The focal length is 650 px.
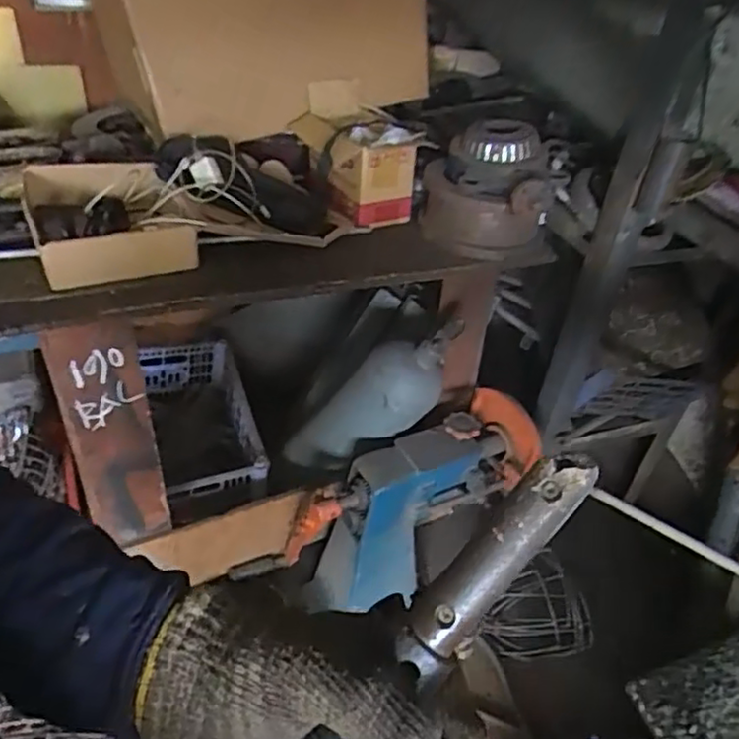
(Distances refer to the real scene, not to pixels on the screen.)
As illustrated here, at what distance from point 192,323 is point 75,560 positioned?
151.0cm

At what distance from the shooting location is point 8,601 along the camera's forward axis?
295mm

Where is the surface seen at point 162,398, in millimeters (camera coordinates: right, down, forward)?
(-513, 72, 1616)

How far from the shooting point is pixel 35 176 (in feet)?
3.47

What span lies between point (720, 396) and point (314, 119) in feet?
2.99

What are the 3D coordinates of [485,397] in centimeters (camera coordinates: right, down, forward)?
(23.8, 5.8, 134.3)

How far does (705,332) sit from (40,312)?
1.18 metres

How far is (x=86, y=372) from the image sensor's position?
952mm

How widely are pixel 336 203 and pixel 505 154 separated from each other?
298 millimetres

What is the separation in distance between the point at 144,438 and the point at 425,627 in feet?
2.84

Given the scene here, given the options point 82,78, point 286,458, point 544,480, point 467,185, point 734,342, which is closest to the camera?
point 544,480

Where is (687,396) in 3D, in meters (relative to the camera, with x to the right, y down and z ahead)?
(0.647, 0.055, 1.331)

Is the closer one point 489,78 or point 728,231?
point 728,231

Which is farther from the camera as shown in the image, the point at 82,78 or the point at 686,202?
the point at 82,78

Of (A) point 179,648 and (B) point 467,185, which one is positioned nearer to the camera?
(A) point 179,648

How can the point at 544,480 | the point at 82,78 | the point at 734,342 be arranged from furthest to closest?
the point at 82,78
the point at 734,342
the point at 544,480

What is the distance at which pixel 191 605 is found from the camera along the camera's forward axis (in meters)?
0.32

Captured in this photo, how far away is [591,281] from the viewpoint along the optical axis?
1.09 meters

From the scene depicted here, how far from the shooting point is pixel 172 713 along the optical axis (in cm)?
30.3

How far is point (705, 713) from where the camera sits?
0.39m

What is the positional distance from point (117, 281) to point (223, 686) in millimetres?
747

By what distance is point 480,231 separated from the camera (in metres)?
1.07

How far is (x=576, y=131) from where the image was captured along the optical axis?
4.345 ft
